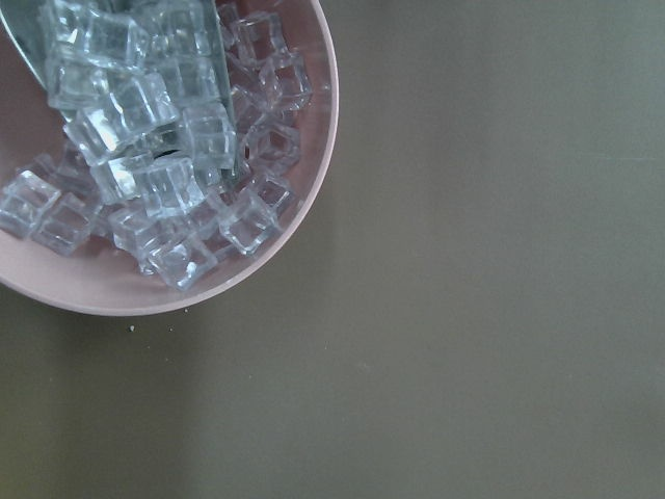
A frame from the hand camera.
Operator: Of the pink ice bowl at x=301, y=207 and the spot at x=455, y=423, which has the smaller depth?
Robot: the pink ice bowl at x=301, y=207
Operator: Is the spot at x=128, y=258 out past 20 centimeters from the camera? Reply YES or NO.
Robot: YES
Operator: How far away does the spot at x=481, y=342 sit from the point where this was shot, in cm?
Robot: 33.2 centimeters
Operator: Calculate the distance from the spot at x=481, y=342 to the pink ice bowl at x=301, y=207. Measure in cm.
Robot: 18.1 centimeters
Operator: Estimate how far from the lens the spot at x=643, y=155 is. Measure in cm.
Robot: 32.5 centimeters
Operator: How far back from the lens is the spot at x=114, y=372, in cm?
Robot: 32.1 centimeters
